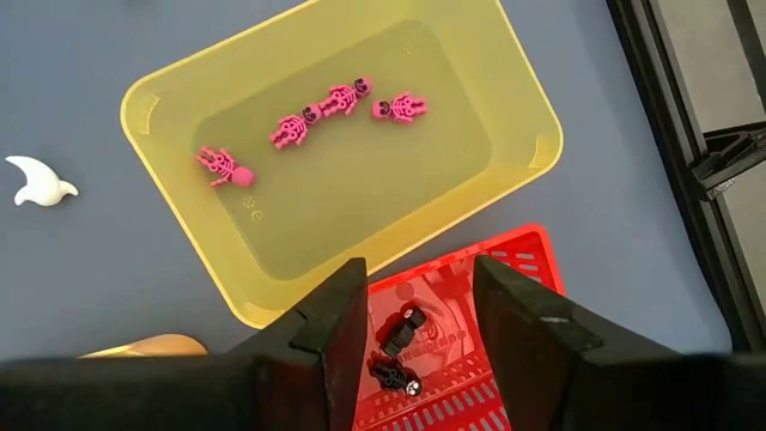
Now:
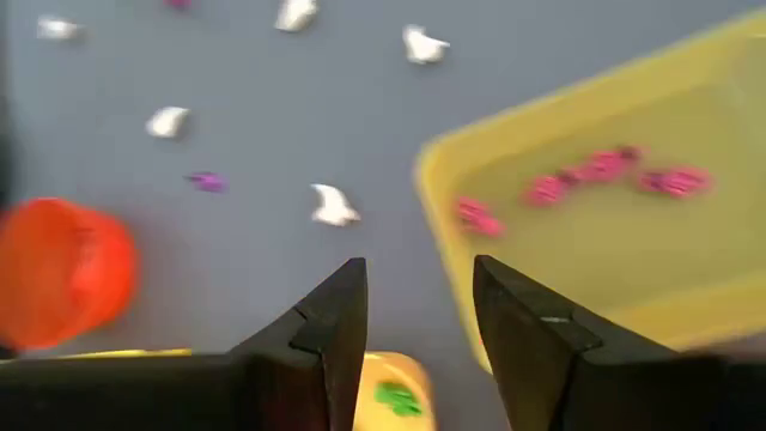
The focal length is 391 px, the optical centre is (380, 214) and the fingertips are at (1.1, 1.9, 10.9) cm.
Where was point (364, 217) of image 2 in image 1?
[82, 189]
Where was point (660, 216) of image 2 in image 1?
[395, 142]
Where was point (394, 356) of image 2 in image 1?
[157, 340]
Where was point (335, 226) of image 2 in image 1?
[47, 207]
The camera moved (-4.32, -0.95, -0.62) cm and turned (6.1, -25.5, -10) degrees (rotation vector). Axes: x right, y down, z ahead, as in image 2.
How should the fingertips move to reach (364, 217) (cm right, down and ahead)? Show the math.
Match in image 1: (82, 189)
Lens distortion: small
Corrected for the turn = (82, 189) rotated by (-6.1, 25.5, 10) degrees = (302, 204)
Shift in x = 302 - 364 = -62 px
Pixels from centre = 302 - 380 = -78 px
Depth = (focal length · move right - pixels from centre · move ahead) / shift = (391 · (-4.32) - (-78) · (-0.62)) / (-62) = (-1689.12 - 48.36) / (-62) = -1737.48 / (-62) = 28.0 cm
Right of the camera = (x - centre x) · depth / focal length = (364 - 380) · 28.0 / 391 = -1.1 cm
Down from the camera = (y - centre y) · depth / focal length = (217 - 214) · 28.0 / 391 = 0.2 cm
Offset = (right, down, depth) - fingertips = (-1.1, 0.2, 28.0) - (1.1, 1.9, 10.9) = (-2.2, -1.7, 17.1) cm
Between the fingers? no
